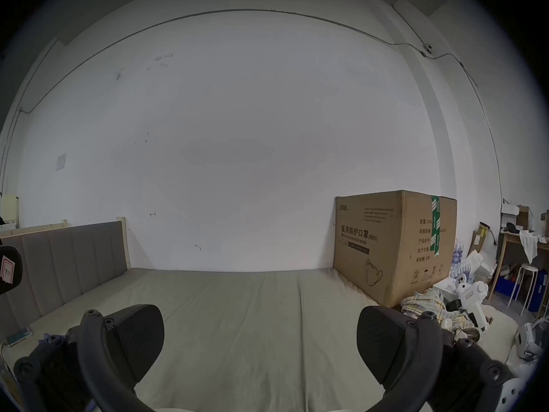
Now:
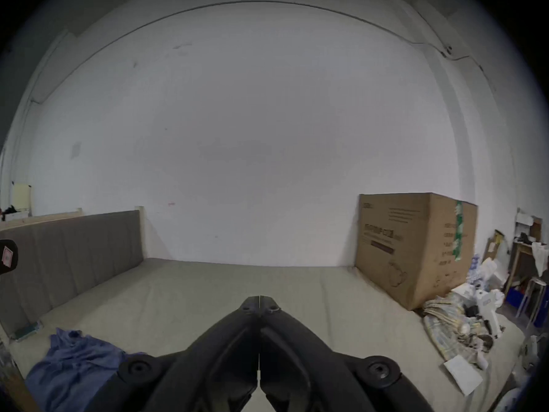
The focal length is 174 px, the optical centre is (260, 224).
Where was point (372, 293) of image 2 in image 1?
[349, 294]
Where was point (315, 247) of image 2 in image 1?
[293, 251]
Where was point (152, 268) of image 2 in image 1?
[135, 277]
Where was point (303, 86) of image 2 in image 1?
[278, 94]
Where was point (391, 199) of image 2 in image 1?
[365, 200]
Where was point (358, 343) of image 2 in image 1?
[332, 343]
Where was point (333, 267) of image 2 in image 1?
[312, 270]
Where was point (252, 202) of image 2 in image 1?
[229, 209]
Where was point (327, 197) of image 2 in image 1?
[302, 202]
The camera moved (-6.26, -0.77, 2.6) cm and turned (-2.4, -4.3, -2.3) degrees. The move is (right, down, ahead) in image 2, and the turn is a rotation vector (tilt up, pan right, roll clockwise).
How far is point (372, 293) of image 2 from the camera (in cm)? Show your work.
Same point in image 1: (349, 294)
Lens distortion: too large to triangulate
Depth by eye ~ 69.1 cm
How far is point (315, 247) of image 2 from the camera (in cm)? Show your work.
Same point in image 1: (293, 251)
Lens distortion: small
With the camera's turn undone = (293, 251) rotated by (2.4, 4.3, 2.3) degrees = (306, 246)
Parallax in x = 306 - 315 = -9 px, too small to triangulate
Depth by eye ~ 109.0 cm
